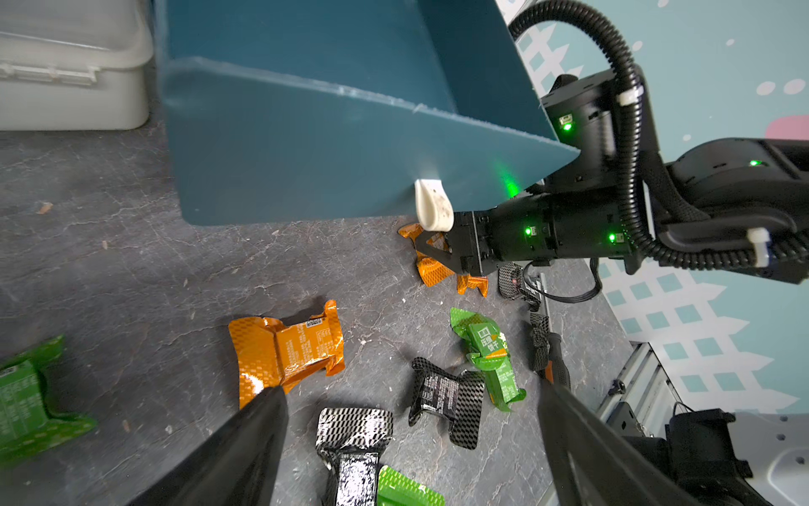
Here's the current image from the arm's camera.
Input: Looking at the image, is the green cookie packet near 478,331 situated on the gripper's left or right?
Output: Right.
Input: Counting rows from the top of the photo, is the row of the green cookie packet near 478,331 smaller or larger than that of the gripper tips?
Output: Smaller.
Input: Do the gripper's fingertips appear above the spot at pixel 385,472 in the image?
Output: Yes.
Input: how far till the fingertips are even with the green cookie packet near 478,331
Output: ~18.3 cm.
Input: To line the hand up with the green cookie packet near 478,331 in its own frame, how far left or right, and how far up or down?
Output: Right 8.0 cm / down 13.8 cm.
